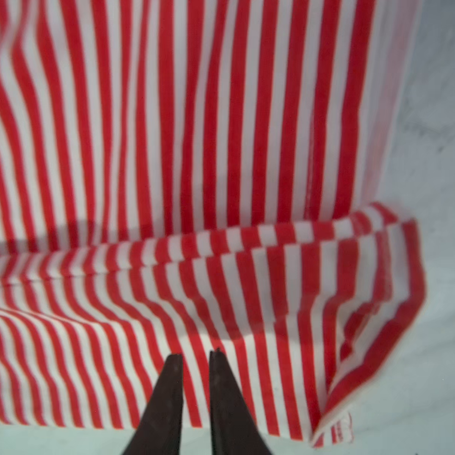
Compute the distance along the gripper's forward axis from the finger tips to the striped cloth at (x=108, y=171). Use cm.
3.5 cm
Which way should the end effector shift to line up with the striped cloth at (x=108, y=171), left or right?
left
